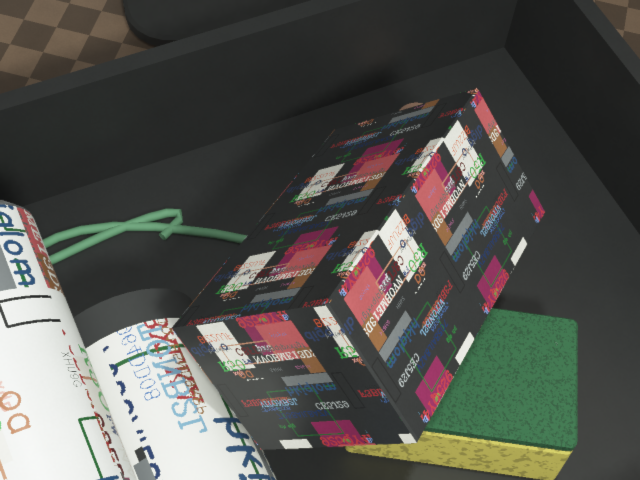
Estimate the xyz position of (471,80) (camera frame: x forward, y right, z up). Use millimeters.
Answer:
(609, 81, 86)

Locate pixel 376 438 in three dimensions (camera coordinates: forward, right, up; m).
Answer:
(0.389, 0.019, -0.068)

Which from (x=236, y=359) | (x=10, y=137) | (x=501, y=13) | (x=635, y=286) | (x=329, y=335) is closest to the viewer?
(x=329, y=335)

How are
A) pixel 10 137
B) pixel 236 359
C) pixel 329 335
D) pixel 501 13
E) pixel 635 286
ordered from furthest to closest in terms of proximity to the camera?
pixel 501 13 → pixel 635 286 → pixel 10 137 → pixel 236 359 → pixel 329 335

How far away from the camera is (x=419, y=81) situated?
60.6 centimetres

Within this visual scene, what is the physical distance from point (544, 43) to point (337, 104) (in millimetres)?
111

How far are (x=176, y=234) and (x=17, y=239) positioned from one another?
0.15m

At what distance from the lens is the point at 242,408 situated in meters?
0.42

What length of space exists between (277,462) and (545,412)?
11.5cm

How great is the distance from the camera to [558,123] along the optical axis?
0.60 metres

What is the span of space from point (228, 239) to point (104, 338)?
11.7cm

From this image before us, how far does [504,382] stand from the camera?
1.537ft

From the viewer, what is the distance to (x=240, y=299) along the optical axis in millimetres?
394

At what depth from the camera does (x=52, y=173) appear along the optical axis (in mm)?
539

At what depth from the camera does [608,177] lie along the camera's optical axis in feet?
1.87

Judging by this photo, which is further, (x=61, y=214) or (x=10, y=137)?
(x=61, y=214)

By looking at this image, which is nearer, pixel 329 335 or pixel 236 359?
pixel 329 335

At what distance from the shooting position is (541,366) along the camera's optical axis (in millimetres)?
474

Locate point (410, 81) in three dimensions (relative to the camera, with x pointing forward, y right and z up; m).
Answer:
(0.606, 0.048, 0.085)

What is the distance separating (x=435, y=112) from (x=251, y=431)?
0.464ft

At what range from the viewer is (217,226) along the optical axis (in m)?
0.55

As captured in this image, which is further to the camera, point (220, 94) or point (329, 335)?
point (220, 94)

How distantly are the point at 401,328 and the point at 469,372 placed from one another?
9.8 cm
